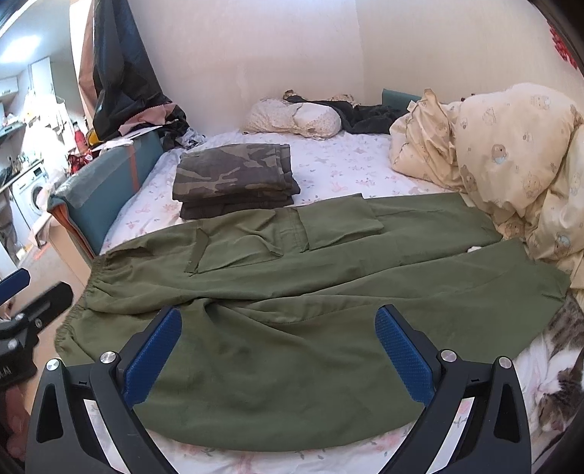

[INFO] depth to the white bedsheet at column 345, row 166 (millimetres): 719
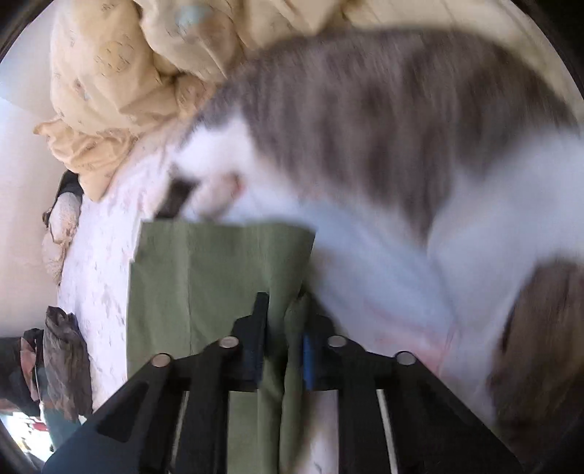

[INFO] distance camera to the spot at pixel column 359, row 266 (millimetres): 117
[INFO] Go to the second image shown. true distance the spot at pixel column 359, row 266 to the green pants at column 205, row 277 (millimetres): 112
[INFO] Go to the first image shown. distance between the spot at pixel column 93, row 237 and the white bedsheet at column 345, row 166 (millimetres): 754
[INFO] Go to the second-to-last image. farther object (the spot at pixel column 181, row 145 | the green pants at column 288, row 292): spot at pixel column 181, row 145
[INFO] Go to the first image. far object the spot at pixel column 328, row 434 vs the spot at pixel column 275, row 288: spot at pixel column 275, row 288
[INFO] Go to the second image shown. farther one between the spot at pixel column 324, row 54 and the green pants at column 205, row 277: green pants at column 205, row 277
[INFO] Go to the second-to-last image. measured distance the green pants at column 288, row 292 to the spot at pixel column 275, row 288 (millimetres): 21
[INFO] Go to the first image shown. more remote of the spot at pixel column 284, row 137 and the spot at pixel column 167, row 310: spot at pixel column 284, row 137
